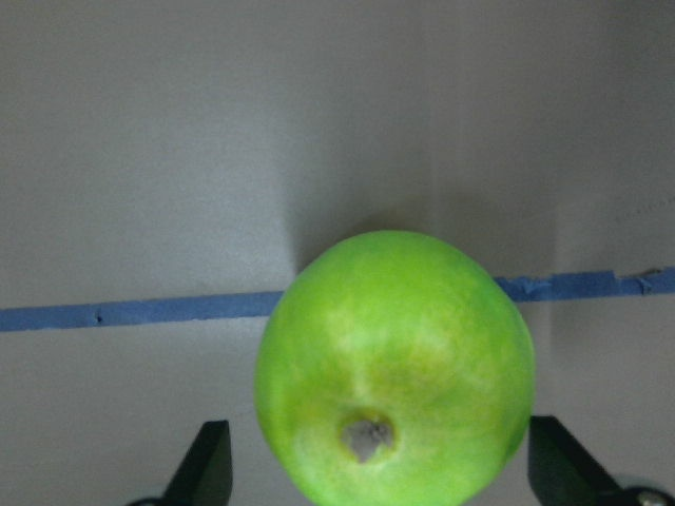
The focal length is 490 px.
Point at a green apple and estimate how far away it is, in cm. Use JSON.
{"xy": [394, 368], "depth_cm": 11.9}
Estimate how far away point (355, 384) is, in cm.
12.0
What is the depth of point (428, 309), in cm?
12.2
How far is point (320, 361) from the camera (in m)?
0.122
